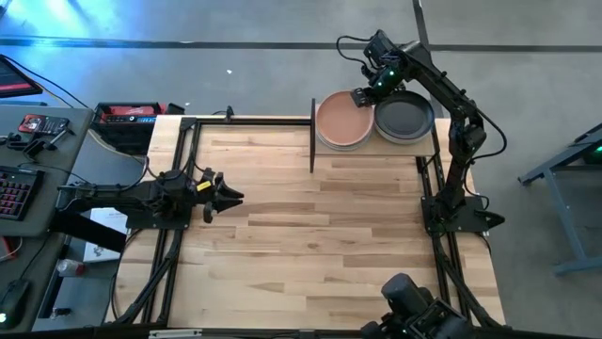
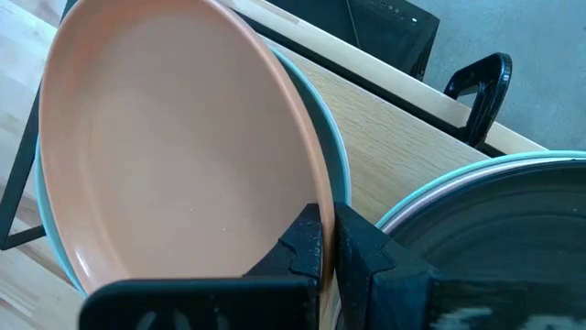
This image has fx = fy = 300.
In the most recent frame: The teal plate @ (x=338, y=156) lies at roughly 14.1 centimeters from the camera.
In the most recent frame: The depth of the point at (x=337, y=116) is 17.3 centimeters.
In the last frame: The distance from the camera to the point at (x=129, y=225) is 17.0 centimeters.
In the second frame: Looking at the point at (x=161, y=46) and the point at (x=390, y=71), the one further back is the point at (x=390, y=71).
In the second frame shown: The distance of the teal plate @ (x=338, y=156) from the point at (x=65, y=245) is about 16.5 centimeters.
